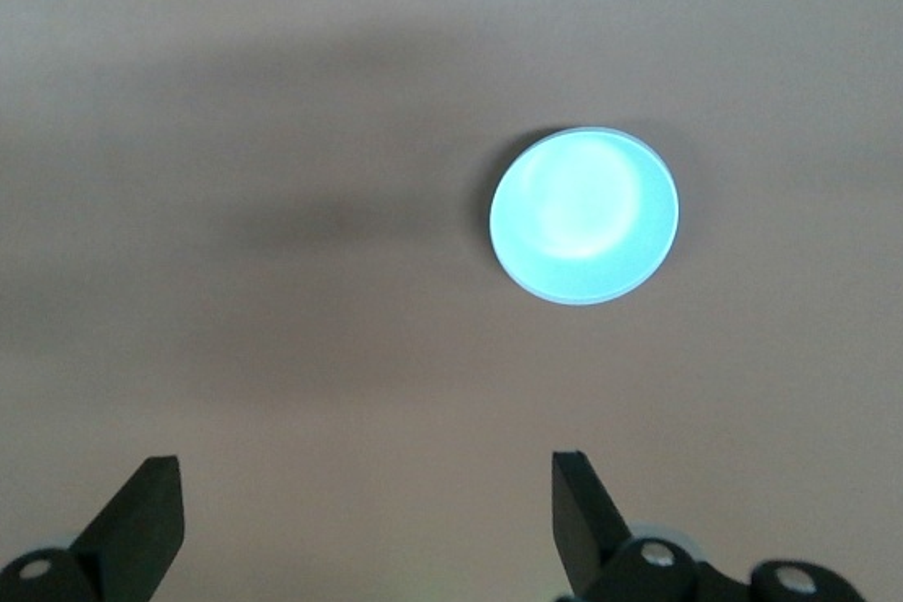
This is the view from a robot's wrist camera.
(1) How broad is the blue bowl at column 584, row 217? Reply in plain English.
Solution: The blue bowl at column 584, row 217 is approximately 12.2 centimetres in width.
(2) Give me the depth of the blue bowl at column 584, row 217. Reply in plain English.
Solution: Relative to the camera, the blue bowl at column 584, row 217 sits at a depth of 44.0 centimetres.
